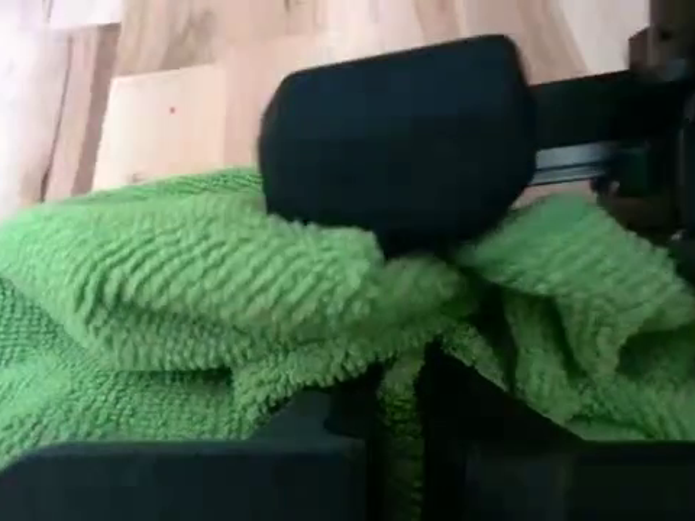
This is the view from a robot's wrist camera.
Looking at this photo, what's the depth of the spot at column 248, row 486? 3.5 cm
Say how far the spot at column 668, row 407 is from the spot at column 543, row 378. 2.2 cm
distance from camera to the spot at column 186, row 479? 3.4 cm
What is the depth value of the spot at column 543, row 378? 8.5 cm
